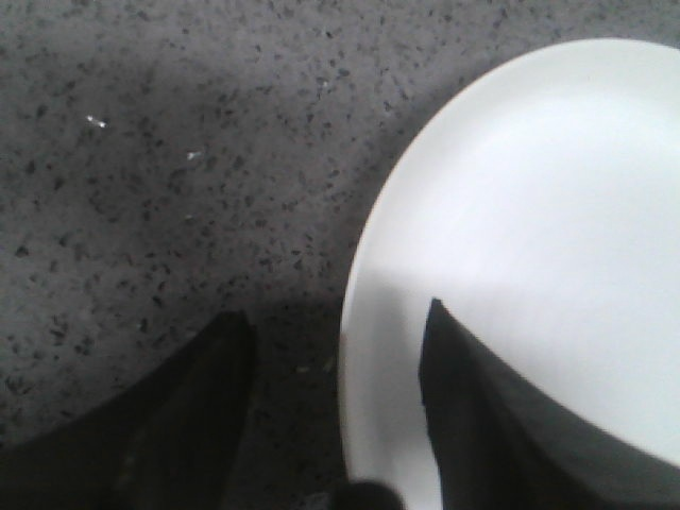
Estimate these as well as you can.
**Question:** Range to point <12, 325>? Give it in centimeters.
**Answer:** around 12.0 cm

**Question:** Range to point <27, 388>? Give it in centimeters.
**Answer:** around 11.8 cm

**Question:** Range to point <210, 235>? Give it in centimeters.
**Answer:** around 13.4 cm

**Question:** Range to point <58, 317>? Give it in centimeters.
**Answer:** around 12.2 cm

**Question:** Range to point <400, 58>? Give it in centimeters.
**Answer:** around 15.7 cm

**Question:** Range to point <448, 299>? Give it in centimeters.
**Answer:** around 14.6 cm

